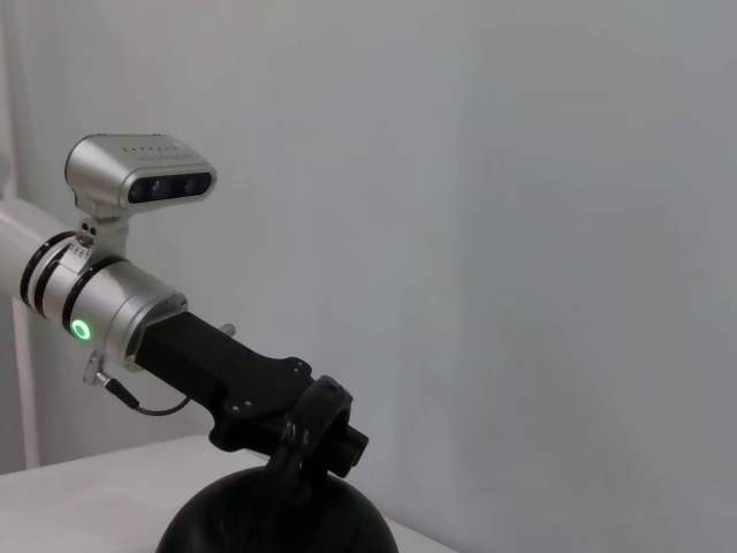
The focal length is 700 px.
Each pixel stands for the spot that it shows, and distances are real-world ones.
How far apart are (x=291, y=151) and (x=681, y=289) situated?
383 mm

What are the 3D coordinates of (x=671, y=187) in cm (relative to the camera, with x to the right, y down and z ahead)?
(17.4, -5.3, 41.3)

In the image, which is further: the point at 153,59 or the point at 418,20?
the point at 153,59

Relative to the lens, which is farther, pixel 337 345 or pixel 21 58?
pixel 21 58

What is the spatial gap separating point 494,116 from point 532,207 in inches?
2.83

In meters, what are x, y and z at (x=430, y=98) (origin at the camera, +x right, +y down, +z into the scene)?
(0.041, -0.138, 0.538)

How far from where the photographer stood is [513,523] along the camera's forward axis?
522 millimetres

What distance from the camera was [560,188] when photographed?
18.31 inches

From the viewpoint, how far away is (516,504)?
0.518 metres

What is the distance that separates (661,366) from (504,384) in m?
0.120

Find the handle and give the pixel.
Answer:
[289, 462]

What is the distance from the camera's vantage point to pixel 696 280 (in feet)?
1.339

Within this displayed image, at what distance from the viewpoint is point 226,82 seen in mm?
730

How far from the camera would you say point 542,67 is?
46.7 cm

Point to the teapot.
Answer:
(278, 524)

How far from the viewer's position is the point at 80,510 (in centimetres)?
66.3

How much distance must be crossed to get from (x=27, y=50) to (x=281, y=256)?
0.705 metres

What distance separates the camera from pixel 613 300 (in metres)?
0.446

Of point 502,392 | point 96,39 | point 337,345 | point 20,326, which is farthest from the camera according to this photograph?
point 20,326
